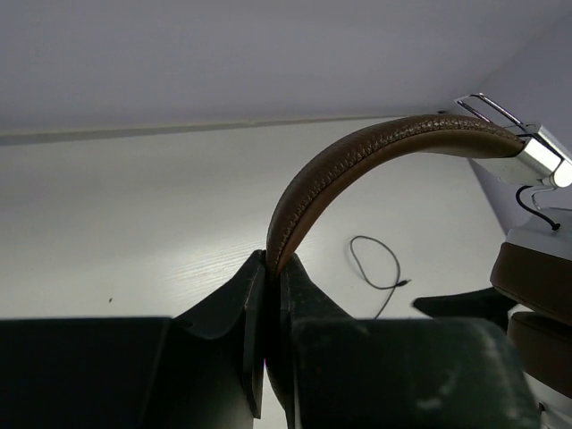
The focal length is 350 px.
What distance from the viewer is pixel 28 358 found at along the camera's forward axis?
0.032m

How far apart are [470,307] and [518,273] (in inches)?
8.80

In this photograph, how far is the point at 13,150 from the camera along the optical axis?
49.6 centimetres

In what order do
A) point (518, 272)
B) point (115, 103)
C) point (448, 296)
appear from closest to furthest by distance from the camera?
1. point (518, 272)
2. point (448, 296)
3. point (115, 103)

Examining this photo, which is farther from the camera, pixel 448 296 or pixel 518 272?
pixel 448 296

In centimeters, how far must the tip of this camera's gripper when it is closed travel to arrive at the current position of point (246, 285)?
4.7

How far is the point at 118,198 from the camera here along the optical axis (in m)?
0.525

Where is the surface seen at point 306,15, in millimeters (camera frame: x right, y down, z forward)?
(24, -276, 470)

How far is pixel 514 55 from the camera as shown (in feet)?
2.419

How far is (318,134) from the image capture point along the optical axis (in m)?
0.719

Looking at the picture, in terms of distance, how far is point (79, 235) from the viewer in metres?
0.487

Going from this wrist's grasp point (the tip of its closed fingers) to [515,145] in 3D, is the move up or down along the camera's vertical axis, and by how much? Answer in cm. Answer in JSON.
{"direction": "up", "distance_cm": 4.4}

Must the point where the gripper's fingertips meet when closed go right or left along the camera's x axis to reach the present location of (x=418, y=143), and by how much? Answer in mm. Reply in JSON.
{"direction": "right", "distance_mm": 52}

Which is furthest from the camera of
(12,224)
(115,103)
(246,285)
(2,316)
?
(115,103)

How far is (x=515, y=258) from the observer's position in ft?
0.520

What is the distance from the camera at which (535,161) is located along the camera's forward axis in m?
0.134

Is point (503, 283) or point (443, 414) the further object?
point (503, 283)

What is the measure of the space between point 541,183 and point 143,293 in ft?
1.575

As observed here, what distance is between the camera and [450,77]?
0.746 meters

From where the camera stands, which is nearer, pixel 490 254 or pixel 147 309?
pixel 147 309

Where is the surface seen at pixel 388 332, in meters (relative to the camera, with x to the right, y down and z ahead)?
(0.010, 0.011, 0.033)

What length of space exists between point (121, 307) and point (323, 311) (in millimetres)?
467

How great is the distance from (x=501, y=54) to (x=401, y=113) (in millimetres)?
227

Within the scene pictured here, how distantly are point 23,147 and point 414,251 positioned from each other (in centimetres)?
68.8

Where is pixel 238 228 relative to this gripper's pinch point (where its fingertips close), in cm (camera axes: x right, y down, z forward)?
(-7.7, -0.2, 43.0)

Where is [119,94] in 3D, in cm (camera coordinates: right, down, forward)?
(-24.1, -17.8, 49.4)

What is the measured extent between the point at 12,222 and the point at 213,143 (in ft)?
1.035
